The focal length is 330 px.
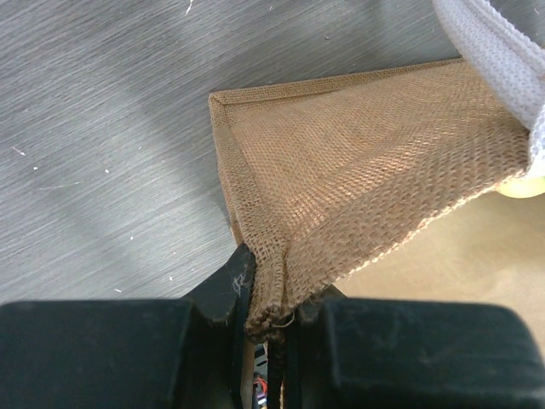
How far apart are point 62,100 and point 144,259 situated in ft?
0.55

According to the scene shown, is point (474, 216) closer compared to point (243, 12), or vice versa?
point (243, 12)

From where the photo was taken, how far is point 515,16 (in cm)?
31.0

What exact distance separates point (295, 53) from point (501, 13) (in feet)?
0.66

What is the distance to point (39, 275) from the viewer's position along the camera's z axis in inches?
12.89

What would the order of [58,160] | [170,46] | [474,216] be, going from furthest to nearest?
[474,216] > [58,160] > [170,46]

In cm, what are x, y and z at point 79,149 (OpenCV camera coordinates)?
(-16.3, -4.8, 27.9)

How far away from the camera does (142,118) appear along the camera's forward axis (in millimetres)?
279

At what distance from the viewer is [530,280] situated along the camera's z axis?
0.27 m

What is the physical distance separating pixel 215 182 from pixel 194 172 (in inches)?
0.90

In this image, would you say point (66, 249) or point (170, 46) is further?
point (66, 249)

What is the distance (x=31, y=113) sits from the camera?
0.847 ft

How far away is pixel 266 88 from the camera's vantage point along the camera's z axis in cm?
28.7

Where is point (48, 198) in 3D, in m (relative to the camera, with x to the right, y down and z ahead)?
(-0.199, -0.007, 0.293)

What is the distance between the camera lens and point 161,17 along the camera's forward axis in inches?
9.74

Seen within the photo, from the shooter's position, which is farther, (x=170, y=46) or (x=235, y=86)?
(x=235, y=86)

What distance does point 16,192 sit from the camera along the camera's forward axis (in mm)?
284

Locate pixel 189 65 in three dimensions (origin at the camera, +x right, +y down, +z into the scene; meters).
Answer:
(-0.067, -0.114, 0.267)

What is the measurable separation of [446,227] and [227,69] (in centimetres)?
24.4

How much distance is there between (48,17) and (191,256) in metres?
0.23

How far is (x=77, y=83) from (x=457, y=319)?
0.981 feet

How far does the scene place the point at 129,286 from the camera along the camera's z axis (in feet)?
1.18

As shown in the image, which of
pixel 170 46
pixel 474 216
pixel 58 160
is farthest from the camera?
pixel 474 216
